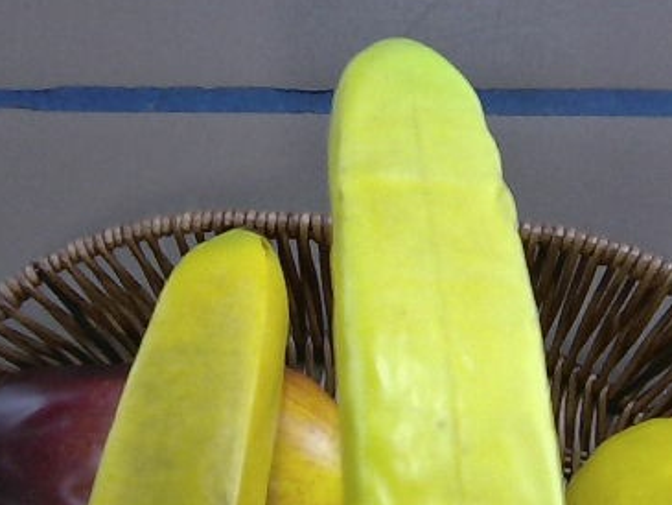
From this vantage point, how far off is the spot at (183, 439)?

20.4 cm

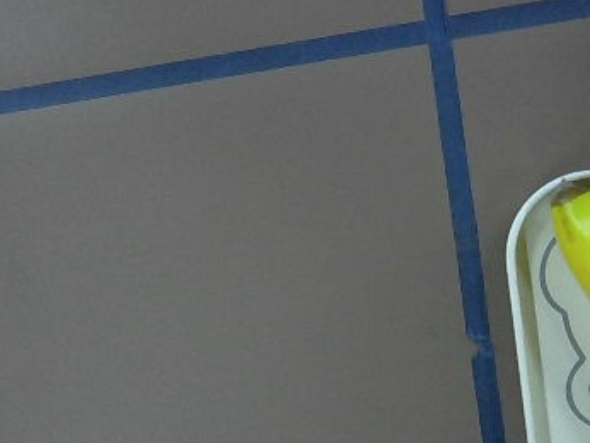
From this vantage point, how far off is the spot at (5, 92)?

36.0 cm

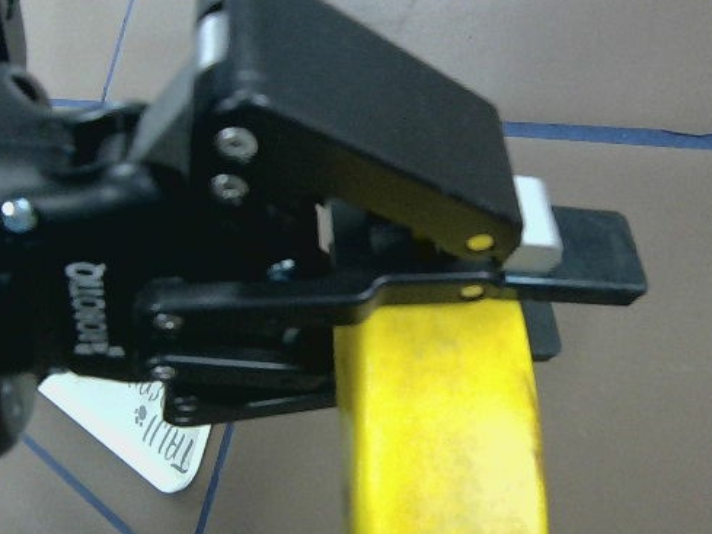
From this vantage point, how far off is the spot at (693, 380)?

33.0 cm

